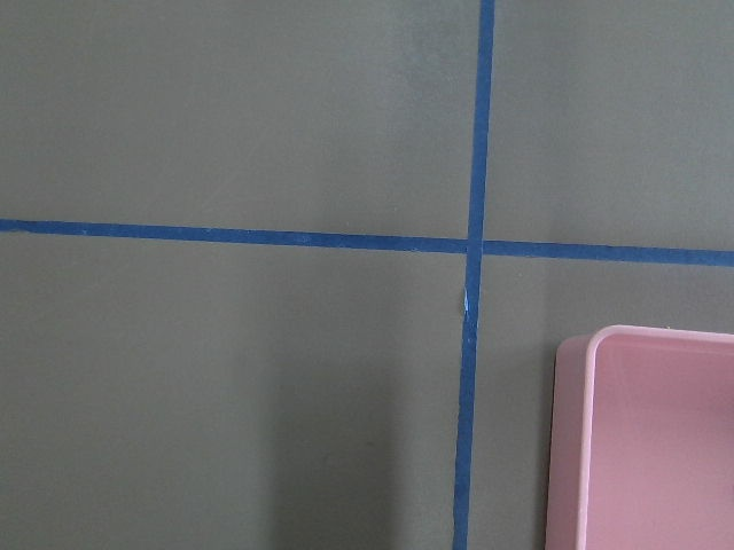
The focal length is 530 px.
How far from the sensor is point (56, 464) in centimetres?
39.1

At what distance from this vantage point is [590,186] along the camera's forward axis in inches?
14.30

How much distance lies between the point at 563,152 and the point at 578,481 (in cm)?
21.7

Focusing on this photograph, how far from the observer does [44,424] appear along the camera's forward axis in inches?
15.53

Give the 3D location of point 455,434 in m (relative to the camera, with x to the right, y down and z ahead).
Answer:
(0.059, 0.110, 0.360)

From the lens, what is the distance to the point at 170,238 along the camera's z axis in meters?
0.395

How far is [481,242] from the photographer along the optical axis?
0.369m

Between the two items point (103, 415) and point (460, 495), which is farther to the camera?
point (103, 415)

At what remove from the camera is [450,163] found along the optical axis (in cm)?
37.5

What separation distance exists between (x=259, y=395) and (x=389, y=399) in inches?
3.64

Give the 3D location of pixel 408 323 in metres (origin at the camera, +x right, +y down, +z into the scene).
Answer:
(0.028, 0.035, 0.370)

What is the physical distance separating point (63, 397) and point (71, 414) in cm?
1.4

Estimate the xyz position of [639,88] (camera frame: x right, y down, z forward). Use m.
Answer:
(0.187, -0.127, 0.365)

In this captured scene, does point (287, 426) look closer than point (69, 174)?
Yes

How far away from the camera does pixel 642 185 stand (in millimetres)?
359

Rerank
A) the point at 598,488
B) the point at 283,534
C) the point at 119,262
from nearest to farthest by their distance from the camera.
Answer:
the point at 598,488 → the point at 283,534 → the point at 119,262

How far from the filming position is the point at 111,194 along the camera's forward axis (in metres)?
0.403

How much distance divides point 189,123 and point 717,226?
379 millimetres

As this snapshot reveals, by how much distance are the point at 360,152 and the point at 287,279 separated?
10.5 centimetres

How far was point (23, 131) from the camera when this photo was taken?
41.6cm

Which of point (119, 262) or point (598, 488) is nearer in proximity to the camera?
point (598, 488)

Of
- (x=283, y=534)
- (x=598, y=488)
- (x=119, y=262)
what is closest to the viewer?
(x=598, y=488)

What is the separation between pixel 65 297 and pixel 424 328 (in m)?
0.271
